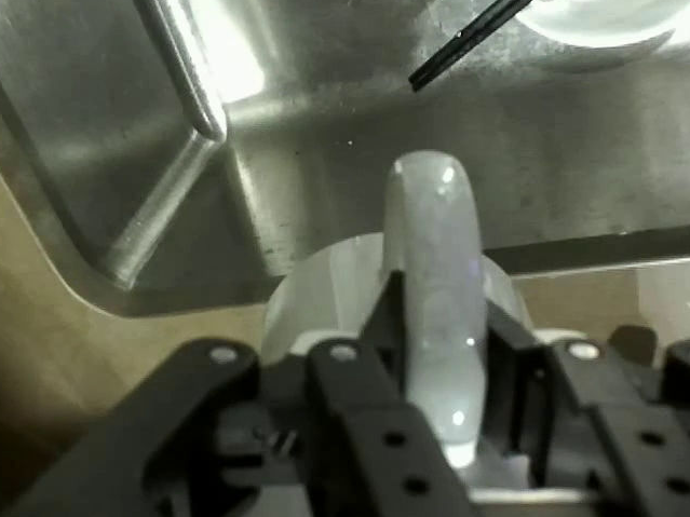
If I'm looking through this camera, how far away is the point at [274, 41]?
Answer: 470 mm
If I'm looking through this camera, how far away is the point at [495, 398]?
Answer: 144 mm
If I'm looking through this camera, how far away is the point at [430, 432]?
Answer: 98 mm
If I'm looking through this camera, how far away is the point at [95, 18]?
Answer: 414 mm
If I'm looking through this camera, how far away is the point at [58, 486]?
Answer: 92 mm
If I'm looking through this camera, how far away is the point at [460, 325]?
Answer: 141 mm
